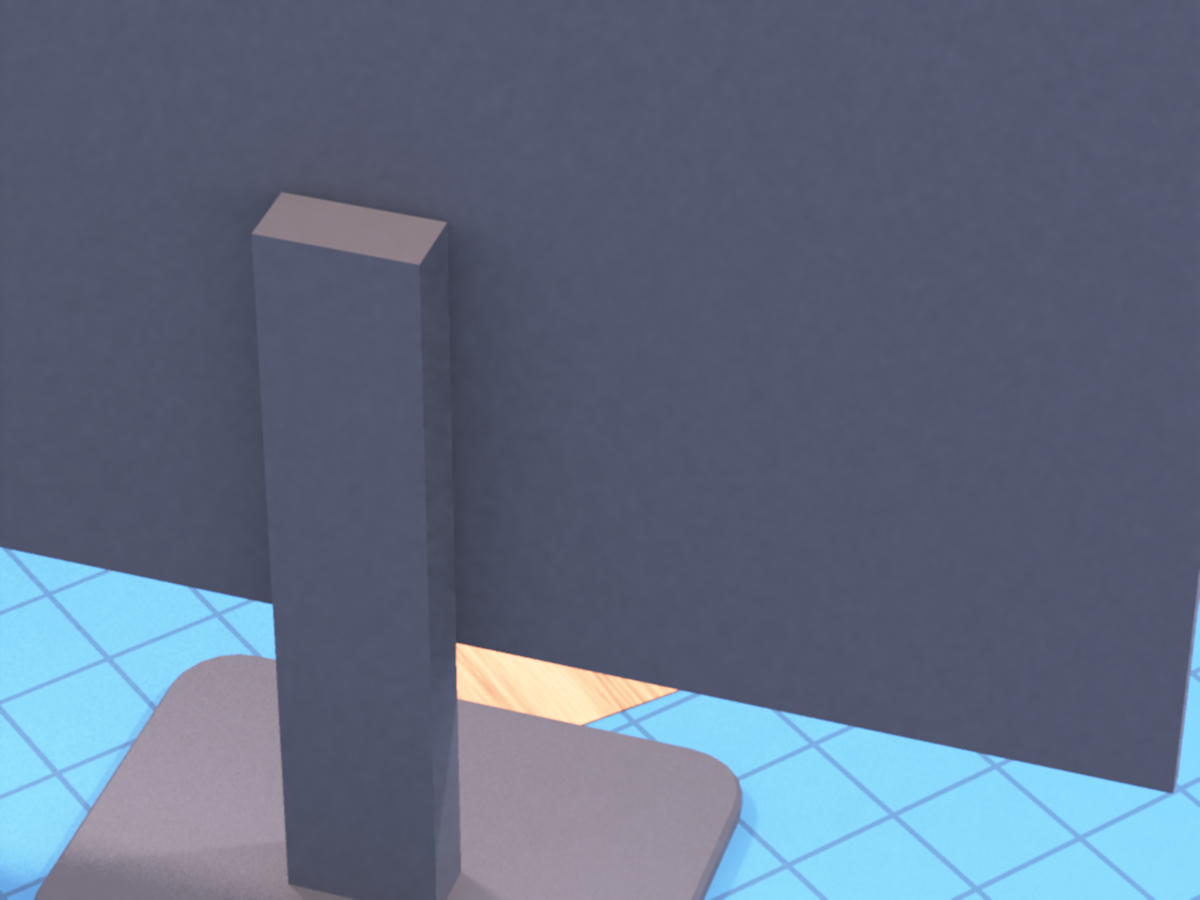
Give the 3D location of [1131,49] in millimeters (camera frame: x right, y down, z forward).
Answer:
(150, -113, 1122)

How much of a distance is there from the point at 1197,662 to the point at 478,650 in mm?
272

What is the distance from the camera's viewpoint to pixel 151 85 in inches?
48.74

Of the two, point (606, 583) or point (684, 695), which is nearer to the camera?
point (606, 583)

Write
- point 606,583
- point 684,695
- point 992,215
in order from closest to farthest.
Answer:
1. point 992,215
2. point 606,583
3. point 684,695

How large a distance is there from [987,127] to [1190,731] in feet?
1.273

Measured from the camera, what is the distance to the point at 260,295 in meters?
1.238

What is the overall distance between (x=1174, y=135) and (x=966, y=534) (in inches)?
6.45

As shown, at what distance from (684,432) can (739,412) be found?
0.070 ft

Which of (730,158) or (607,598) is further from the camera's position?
(607,598)

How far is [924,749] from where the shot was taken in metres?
1.459

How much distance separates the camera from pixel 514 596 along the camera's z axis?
4.302ft

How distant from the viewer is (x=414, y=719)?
1.320 metres

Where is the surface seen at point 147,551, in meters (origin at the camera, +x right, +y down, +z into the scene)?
(-0.154, 0.035, 1.352)

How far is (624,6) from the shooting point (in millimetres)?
1167

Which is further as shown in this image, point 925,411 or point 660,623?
point 660,623

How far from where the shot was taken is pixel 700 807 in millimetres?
1418

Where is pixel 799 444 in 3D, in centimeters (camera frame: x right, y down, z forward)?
(6.2, -0.2, 123.8)

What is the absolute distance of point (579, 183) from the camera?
47.56 inches

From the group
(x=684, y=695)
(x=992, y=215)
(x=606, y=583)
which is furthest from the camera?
(x=684, y=695)

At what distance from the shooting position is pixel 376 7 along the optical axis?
119.5cm

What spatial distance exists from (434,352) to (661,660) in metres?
0.139

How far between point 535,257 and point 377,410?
0.072 metres
